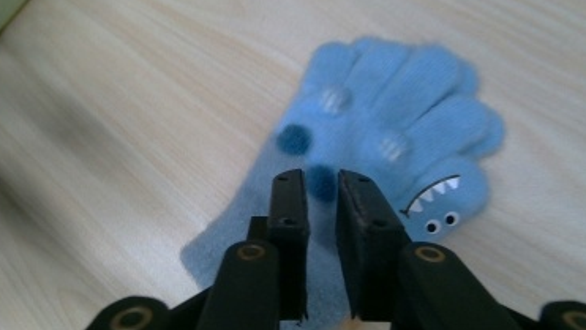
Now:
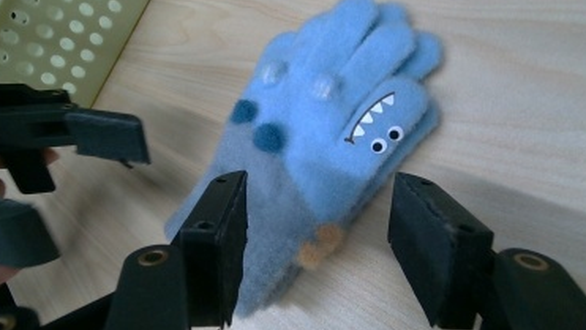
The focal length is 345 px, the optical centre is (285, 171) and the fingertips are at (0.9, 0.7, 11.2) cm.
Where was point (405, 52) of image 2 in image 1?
[476, 137]
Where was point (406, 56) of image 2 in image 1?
[477, 140]
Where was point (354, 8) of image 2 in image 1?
[440, 65]
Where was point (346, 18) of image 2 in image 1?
[429, 73]
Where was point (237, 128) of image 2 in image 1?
[287, 159]
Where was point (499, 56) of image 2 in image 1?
[548, 157]
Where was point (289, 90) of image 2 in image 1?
[352, 131]
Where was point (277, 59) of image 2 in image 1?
[338, 82]
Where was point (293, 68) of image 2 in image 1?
[358, 104]
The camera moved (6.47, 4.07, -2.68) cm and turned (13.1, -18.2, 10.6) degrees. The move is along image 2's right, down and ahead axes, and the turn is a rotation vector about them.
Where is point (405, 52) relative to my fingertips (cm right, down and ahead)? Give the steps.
Same point in image 1: (476, 137)
Lens distortion: small
With the camera's turn undone = (476, 137) rotated by (-13.1, 18.2, -10.6) degrees = (648, 162)
Parallax in x = 648 − 405 = 243 px
Pixels from centre = 648 − 285 = 363 px
Depth = (focal length × move right − pixels from centre × move ahead) / parallax = (345 × 6.47 − 363 × (-2.68)) / 243 = (2232.15 − (-972.84)) / 243 = 3204.99 / 243 = 13.2 cm
Right of the camera = (x − centre x) × depth / focal length = (405 − 285) × 13.2 / 345 = 4.6 cm
Down from the camera = (y − centre y) × depth / focal length = (52 − 171) × 13.2 / 345 = -4.6 cm
From the fingertips = (right, down, depth) − fingertips = (4.6, -4.6, 13.2) − (0.9, 0.7, 11.2) = (3.7, -5.3, 2.0) cm
Would closing now pinch that exact spot? no
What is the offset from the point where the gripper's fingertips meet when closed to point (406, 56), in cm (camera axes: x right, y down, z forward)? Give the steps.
Same point in image 1: (477, 140)
Lens distortion: small
With the camera's turn undone = (477, 140) rotated by (-13.1, 18.2, -10.6) degrees = (651, 165)
Parallax in x = 651 − 406 = 245 px
Pixels from centre = 651 − 285 = 366 px
Depth = (focal length × move right − pixels from centre × move ahead) / parallax = (345 × 6.47 − 366 × (-2.68)) / 245 = (2232.15 − (-980.88)) / 245 = 3213.03 / 245 = 13.1 cm
Right of the camera = (x − centre x) × depth / focal length = (406 − 285) × 13.1 / 345 = 4.6 cm
Down from the camera = (y − centre y) × depth / focal length = (56 − 171) × 13.1 / 345 = -4.4 cm
From the fingertips = (right, down, depth) − fingertips = (4.6, -4.4, 13.1) − (0.9, 0.7, 11.2) = (3.7, -5.1, 1.9) cm
Would closing now pinch that exact spot? no
